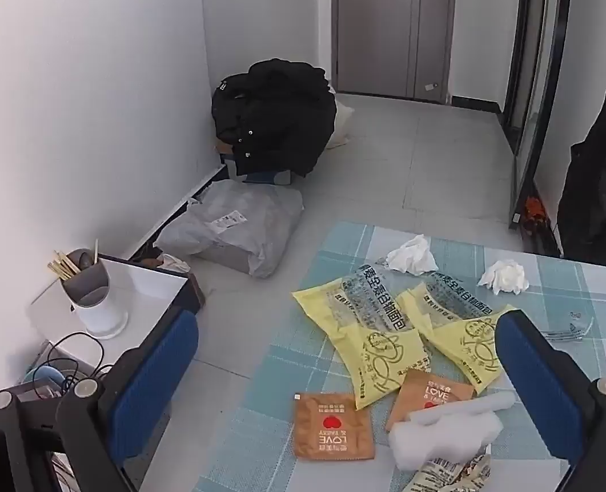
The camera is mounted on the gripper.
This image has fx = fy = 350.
The camera is separated from point <504, 118> by 184.1cm.
The camera is separated from the black bag at pixel <276, 116> by 104.8cm.
The camera is separated from the grey parcel at pixel <236, 230> by 95.4cm.
The camera is separated from the blue checked cloth at pixel <259, 470> by 23.4cm.
The camera is separated from the white side stand at pixel <155, 288> by 78.0cm.
